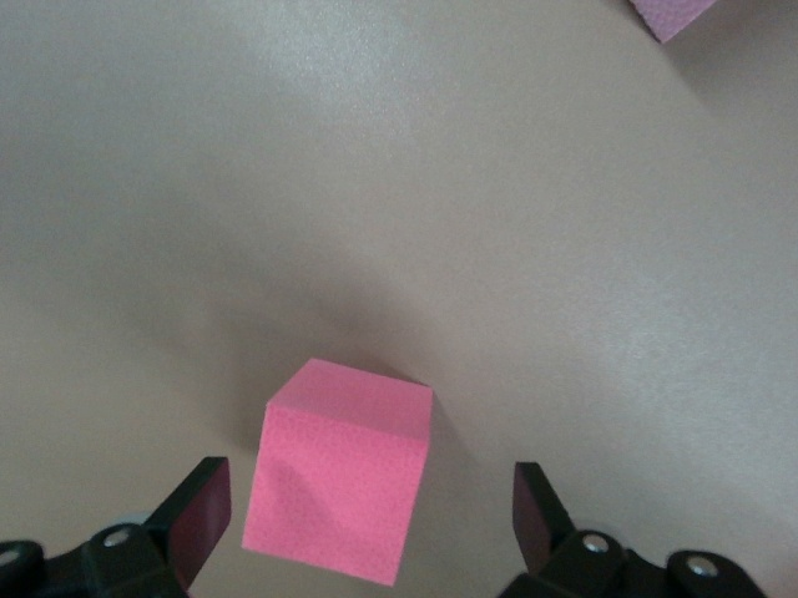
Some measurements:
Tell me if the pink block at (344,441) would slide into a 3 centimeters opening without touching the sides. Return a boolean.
false

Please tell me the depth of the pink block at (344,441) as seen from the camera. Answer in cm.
Depth: 17.1 centimeters.

